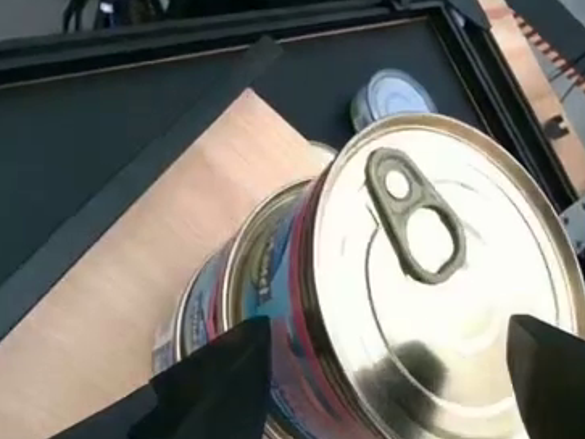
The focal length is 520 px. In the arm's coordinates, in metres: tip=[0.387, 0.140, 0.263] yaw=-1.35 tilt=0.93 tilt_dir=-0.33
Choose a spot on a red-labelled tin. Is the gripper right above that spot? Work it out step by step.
Red-labelled tin: pixel (437, 305)
Going straight down, the gripper lands at: (384, 345)
Gap right in the image ≈ 0.015 m
Gap up in the image ≈ 0.010 m
Image right, in the arm's axes = (cos(yaw), sin(yaw)) = (cos(-1.35), sin(-1.35)) = (0.219, -0.976)
Image up, in the arm's axes = (-sin(yaw), cos(yaw)) = (0.976, 0.219)
Move = gap right × image right + gap up × image up = 0.015 × (0.219, -0.976) + 0.010 × (0.976, 0.219) = (0.013, -0.012) m
Target = tip + move = (0.387, 0.140) + (0.013, -0.012) = (0.400, 0.128) m
Distance to move = √(0.013² + (-0.012)²) = 0.018 m
Lined up (within 0.02 m)? 0.018 < 0.02, so yes
